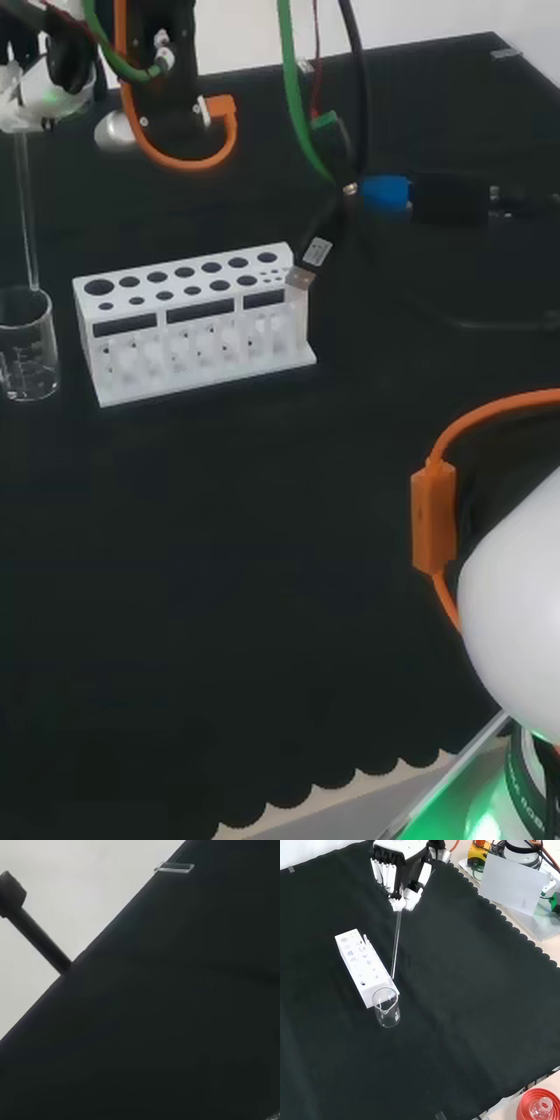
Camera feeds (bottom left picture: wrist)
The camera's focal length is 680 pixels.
By my estimate, the spot at x=225, y=939 is 69.5 cm from the camera.
Measured in 3D, the distance from the spot at x=92, y=1046 to the spot at x=201, y=971 is 13.4 cm.
The range from the camera to the spot at x=213, y=1024 is 59.2 cm.
The distance from the camera to the spot at x=201, y=971 is 65.7 cm.
